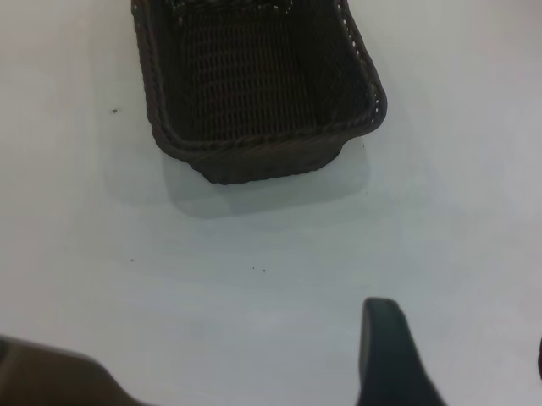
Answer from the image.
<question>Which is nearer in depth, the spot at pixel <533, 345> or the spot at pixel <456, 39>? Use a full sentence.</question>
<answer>Between the spot at pixel <533, 345> and the spot at pixel <456, 39>, the one more in the foreground is the spot at pixel <533, 345>.</answer>
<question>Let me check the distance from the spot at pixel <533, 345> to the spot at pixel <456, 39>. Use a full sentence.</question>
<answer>The actual distance between the spot at pixel <533, 345> and the spot at pixel <456, 39> is close to 36.6cm.</answer>
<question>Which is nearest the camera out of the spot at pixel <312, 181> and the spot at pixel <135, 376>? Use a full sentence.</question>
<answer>Measured from the camera, the closer of the spot at pixel <312, 181> and the spot at pixel <135, 376> is the spot at pixel <135, 376>.</answer>
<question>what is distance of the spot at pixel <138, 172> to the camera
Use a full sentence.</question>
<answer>The distance from the camera to the spot at pixel <138, 172> is 50.0cm.</answer>
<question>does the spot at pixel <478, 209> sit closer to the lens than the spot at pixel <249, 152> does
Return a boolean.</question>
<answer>false</answer>
